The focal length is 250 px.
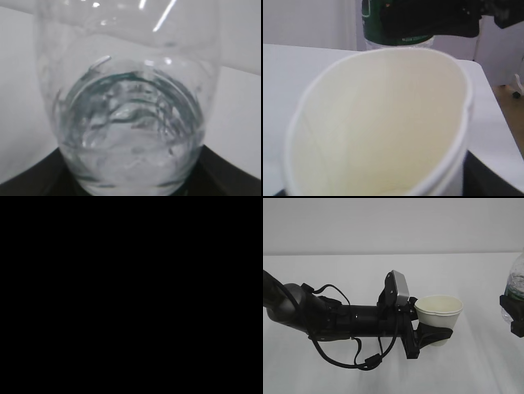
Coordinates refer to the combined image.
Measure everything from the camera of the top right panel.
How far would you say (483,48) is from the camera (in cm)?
163.6

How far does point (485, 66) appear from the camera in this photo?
1711 millimetres

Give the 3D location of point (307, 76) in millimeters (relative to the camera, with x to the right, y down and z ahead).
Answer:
(-152, -37, 449)

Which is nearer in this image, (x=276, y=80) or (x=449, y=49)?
(x=276, y=80)

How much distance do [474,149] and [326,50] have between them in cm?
39.3

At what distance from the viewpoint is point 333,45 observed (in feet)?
3.851

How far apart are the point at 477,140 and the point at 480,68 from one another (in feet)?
0.800

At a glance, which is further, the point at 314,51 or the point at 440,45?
the point at 440,45

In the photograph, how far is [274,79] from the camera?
433 millimetres

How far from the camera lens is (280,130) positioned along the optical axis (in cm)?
32.0

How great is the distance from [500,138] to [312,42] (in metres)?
0.846

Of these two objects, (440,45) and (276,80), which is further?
(440,45)

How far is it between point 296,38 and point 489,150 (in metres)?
0.781

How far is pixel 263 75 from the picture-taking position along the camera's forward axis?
1.456 feet

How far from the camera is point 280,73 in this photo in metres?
0.455

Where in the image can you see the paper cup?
[379,136]

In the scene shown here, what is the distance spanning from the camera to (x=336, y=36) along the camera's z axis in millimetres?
1192

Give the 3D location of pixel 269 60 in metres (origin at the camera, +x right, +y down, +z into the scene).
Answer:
(-0.243, -0.074, 0.501)
